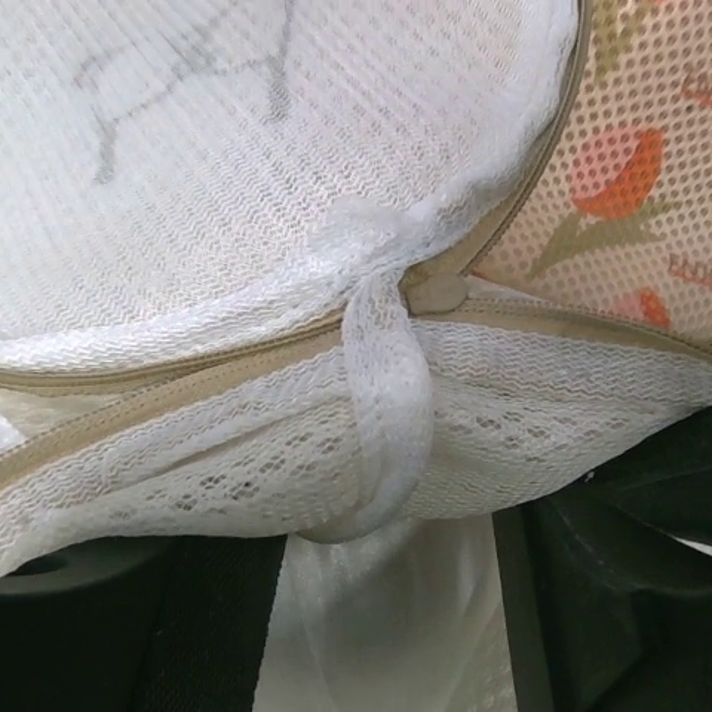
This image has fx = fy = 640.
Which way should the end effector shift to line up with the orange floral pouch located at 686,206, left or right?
Right.
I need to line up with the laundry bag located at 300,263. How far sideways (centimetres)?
Left by 1.2 centimetres.
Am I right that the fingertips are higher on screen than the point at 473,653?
Yes.
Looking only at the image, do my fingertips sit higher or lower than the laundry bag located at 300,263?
Lower.
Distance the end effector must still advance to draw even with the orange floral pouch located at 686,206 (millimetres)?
~57 millimetres.
